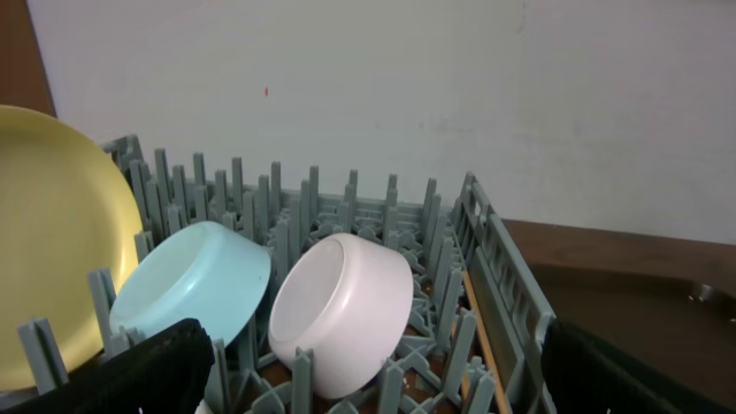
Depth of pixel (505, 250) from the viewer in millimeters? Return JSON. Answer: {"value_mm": 342}
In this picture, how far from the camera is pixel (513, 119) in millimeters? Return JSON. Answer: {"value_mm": 564}
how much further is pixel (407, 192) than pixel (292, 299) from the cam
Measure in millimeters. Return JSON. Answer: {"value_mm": 349}
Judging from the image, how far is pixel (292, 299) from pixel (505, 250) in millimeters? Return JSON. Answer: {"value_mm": 196}
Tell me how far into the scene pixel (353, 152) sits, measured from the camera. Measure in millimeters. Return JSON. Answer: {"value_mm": 596}
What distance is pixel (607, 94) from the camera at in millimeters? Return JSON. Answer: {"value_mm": 542}
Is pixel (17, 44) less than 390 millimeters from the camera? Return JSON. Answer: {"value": false}
